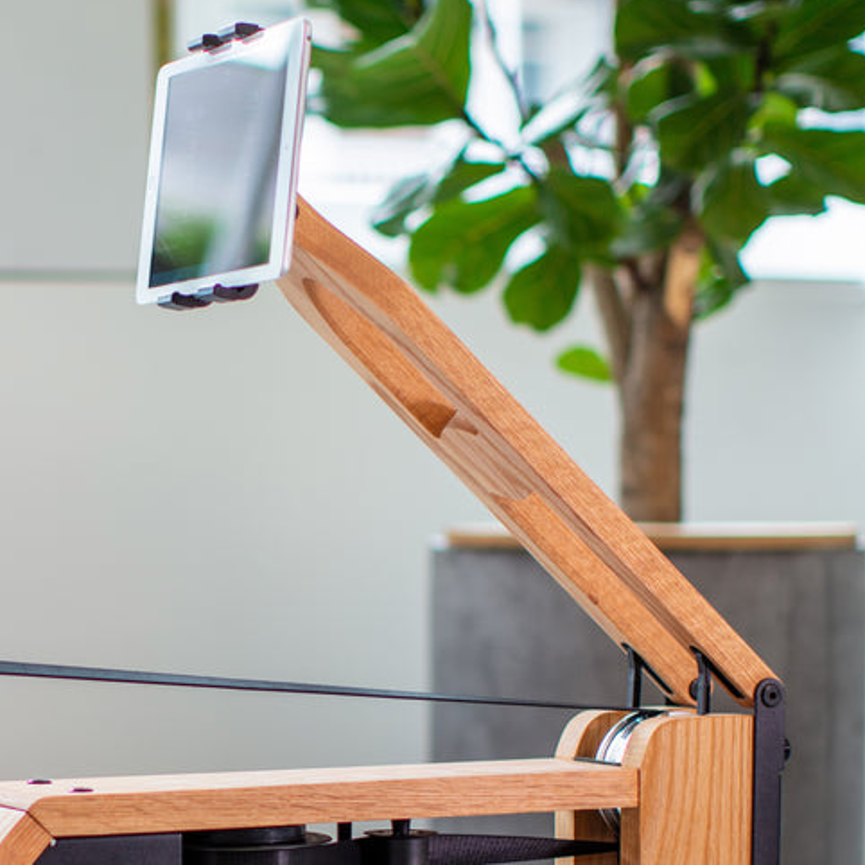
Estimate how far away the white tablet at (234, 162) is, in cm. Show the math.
Edges: (237, 22), (211, 302)
Actual span ~ 24.8 cm
Span in the image = sqrt((237 - 211)**2 + (302 - 22)**2) = 281 px
Focal length ~ 3360 px
Distance from the camera = focal length * actual span / span in the image = 3360 * 24.8 / 281 = 296.5 cm
